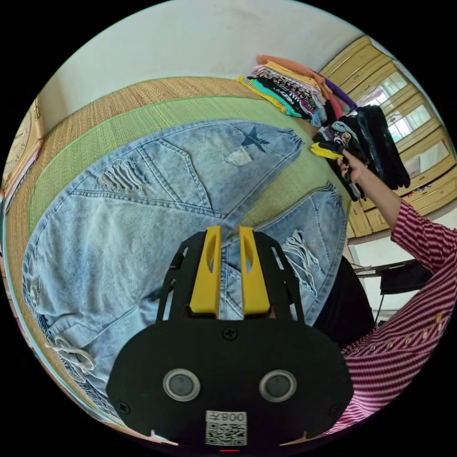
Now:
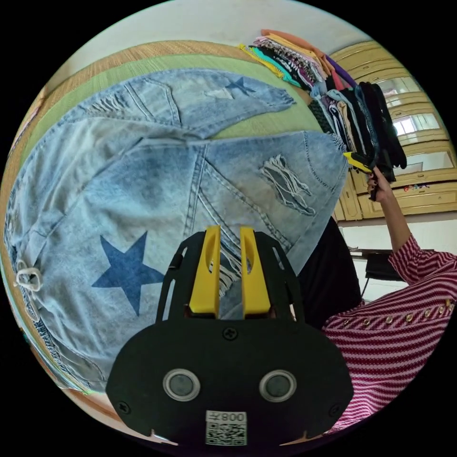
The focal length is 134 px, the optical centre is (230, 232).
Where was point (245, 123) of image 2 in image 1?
[268, 192]
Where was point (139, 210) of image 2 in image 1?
hidden
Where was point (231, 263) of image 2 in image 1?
hidden
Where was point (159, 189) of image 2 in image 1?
hidden
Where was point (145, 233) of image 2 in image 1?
hidden
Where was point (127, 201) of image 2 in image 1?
hidden
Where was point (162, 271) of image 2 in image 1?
hidden
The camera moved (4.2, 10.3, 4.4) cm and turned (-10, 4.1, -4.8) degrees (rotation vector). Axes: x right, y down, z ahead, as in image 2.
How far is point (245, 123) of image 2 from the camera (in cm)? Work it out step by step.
Same point in image 1: (268, 192)
Lens distortion: too large to triangulate
Depth ~ 23.3 cm
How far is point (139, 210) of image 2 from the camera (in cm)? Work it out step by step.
Same point in image 1: hidden, so can't triangulate
Depth ~ 14.5 cm
